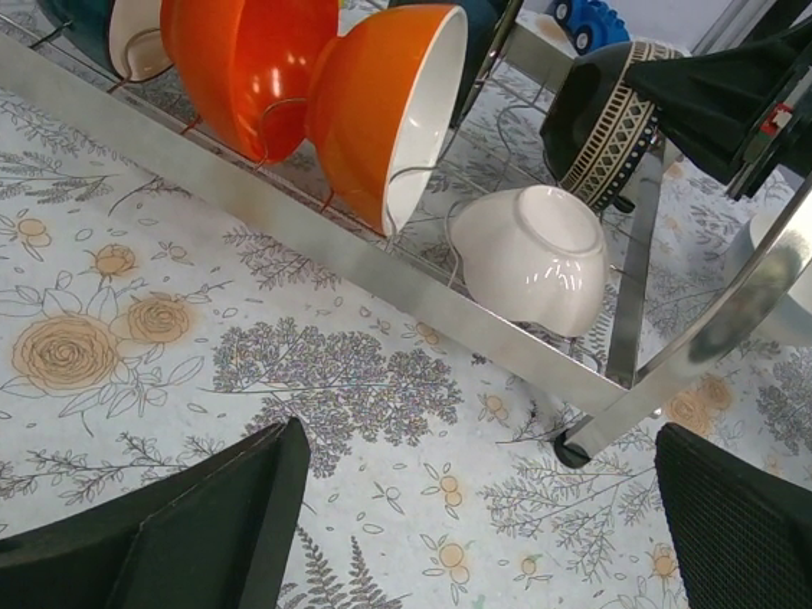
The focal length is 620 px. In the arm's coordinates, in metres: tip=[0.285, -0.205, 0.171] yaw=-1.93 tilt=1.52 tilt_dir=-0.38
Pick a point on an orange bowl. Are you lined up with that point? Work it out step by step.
Orange bowl: at (398, 101)
Going straight down, the gripper lands at: (318, 595)
Gap right in the image: about -0.024 m, after correcting for the viewing angle (in raw pixels, the point is right of the landing spot)
Gap up in the image: about 0.168 m
Image right, in the arm's axes = (cos(yaw), sin(yaw)) = (cos(-1.93), sin(-1.93)) = (-0.352, -0.936)
Image up, in the arm's axes = (-sin(yaw), cos(yaw)) = (0.936, -0.352)
Move = gap right * image right + gap up * image up = -0.024 * (-0.352, -0.936) + 0.168 * (0.936, -0.352) = (0.166, -0.037) m
Goal = tip + move = (0.285, -0.205) + (0.166, -0.037) = (0.451, -0.242) m
Length of the move = sqrt(0.166^2 + (-0.037)^2) = 0.170 m
Lined up (within 0.02 m)? 0.170 >= 0.02, so no
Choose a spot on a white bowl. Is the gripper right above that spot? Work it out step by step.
White bowl: at (534, 259)
Going straight down, the gripper lands at: (318, 595)
Gap right in the image: about 0.067 m
Gap up in the image: about 0.154 m
Image right, in the arm's axes = (cos(yaw), sin(yaw)) = (cos(-1.93), sin(-1.93)) = (-0.352, -0.936)
Image up, in the arm's axes = (-sin(yaw), cos(yaw)) = (0.936, -0.352)
Move = gap right * image right + gap up * image up = 0.067 * (-0.352, -0.936) + 0.154 * (0.936, -0.352) = (0.121, -0.117) m
Goal = tip + move = (0.285, -0.205) + (0.121, -0.117) = (0.406, -0.322) m
Length of the move = sqrt(0.121^2 + (-0.117)^2) = 0.168 m
Lined up (within 0.02 m)? 0.168 >= 0.02, so no
